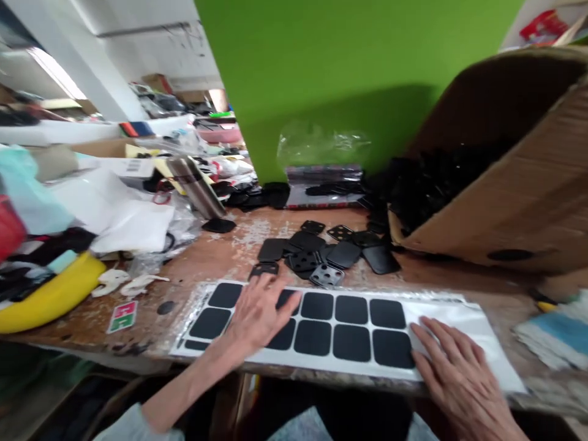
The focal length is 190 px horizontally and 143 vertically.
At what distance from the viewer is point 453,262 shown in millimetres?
378

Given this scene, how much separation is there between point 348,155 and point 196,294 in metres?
0.594

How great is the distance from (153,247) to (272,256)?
0.282 m

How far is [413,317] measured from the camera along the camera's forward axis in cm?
30.1

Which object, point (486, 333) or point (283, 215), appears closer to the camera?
point (486, 333)

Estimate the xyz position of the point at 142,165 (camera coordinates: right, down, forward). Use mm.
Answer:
(-415, -201, 559)

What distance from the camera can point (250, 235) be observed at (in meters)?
0.530

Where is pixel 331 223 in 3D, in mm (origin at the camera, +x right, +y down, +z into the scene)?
(106, 9, 531)

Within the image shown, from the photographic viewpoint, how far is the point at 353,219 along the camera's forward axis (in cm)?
53.1

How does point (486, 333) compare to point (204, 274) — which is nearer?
point (486, 333)

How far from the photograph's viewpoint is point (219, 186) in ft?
2.428

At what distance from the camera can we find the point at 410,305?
0.315 meters

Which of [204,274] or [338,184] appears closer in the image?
[204,274]

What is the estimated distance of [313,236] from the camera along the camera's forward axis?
48.2cm

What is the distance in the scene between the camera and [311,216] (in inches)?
22.43

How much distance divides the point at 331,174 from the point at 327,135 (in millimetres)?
145

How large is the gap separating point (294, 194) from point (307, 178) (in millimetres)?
82

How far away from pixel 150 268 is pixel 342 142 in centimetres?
63.4

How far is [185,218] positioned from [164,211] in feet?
0.176

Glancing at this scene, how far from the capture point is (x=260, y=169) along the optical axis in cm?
65.1

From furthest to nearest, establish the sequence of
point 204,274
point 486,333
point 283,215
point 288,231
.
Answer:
point 283,215 → point 288,231 → point 204,274 → point 486,333

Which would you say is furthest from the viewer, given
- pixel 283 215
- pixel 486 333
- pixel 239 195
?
pixel 239 195

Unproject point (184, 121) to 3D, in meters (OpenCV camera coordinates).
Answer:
(-0.749, -0.909, 1.369)
